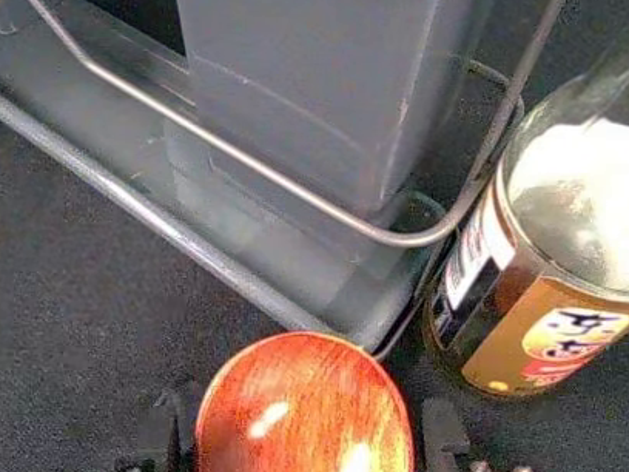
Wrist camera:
Input: Can you estimate how far the surface at 552,391 is from the surface at 529,67, in inches? Answer in a sentence.
Output: The direct distance between the surface at 529,67 and the surface at 552,391 works out to 4.8 in.
Input: what is distance of the surface at 529,67 to the camera
In inches, please. Answer in a sentence.
Output: Looking through the camera, the surface at 529,67 is about 4.8 in away.
Input: Camera distance of the surface at 597,377, in inches? Answer in a sentence.
Output: As far as I can tell, the surface at 597,377 is 8.1 in from the camera.
Input: Camera-to-surface at 201,315 range, in inches? Answer in a sentence.
Output: The z-distance from the camera to the surface at 201,315 is 8.1 in.
Input: Let me know the depth of the surface at 37,205. In inches, please. Answer in a sentence.
Output: The camera is separated from the surface at 37,205 by 8.6 in.
